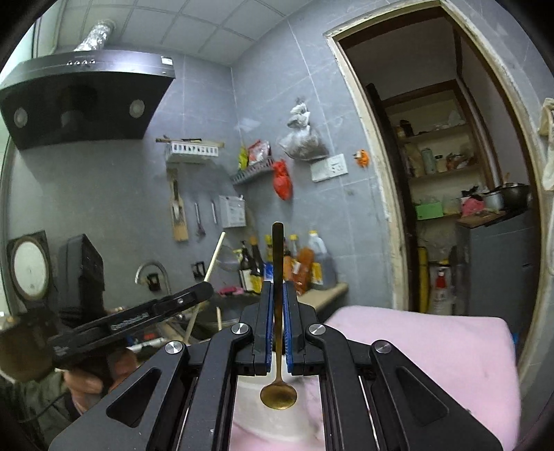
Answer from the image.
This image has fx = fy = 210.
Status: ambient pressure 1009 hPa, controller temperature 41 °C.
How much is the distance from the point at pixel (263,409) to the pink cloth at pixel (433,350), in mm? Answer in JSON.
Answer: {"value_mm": 330}
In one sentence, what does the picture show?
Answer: The picture shows a dark gripper in front of a white container of long utensils on a pale pink surface in a grey-tiled kitchen.
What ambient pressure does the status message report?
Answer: 1009 hPa
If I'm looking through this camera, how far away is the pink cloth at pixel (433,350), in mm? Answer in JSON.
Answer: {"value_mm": 274}
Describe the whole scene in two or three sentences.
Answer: A dark gripper reaches into a kitchen with grey tiled walls, where a white container holding long utensils stands on a pale pink surface. Bottles stand on the counter behind it, and utensils and small racks hang on the wall. On the right, a doorway opens onto shelves of household items and a dark pot.
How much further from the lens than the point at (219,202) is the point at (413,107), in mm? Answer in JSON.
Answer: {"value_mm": 396}
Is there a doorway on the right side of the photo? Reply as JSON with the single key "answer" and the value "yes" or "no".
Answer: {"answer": "yes"}
